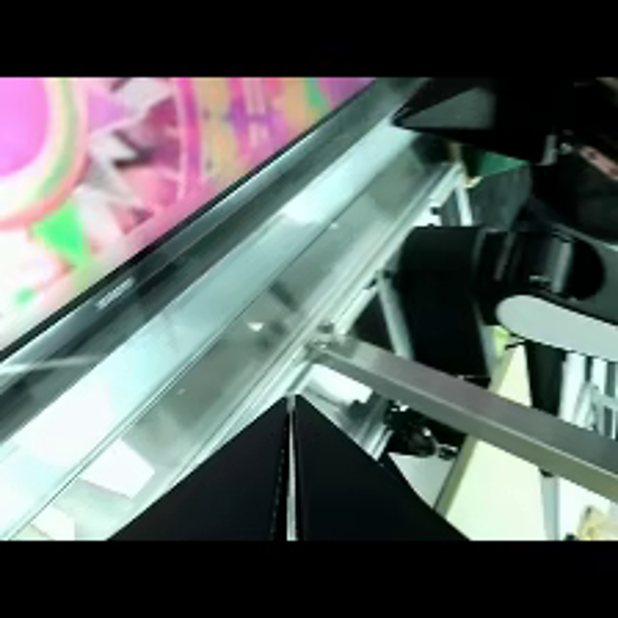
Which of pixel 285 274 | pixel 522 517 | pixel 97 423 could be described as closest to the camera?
pixel 97 423

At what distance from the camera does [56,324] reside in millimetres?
336

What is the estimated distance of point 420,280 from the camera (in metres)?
0.59

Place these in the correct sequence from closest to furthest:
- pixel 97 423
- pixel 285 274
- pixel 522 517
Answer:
1. pixel 97 423
2. pixel 285 274
3. pixel 522 517

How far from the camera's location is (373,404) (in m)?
0.59

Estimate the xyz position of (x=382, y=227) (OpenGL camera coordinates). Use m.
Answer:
(0.086, 0.085, -0.610)

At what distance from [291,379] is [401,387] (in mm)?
84

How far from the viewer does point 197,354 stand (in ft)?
1.32

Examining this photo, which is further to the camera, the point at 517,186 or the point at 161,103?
the point at 517,186

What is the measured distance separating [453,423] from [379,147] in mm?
305

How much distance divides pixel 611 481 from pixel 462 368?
28.8 cm

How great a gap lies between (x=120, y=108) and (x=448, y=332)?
1.156ft

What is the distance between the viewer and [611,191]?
1.41 m

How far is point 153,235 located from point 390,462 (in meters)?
0.35

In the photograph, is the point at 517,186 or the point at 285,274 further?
the point at 517,186

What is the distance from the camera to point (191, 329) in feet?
1.31

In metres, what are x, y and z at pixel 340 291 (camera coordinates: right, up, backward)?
(0.043, 0.023, -0.539)

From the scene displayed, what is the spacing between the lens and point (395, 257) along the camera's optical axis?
1.931 feet

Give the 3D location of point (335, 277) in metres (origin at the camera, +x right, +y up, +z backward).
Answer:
(0.039, 0.035, -0.543)

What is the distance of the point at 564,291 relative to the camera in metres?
0.52

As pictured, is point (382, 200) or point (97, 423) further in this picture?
point (382, 200)

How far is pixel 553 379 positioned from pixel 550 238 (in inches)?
32.96

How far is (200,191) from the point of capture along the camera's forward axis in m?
0.43
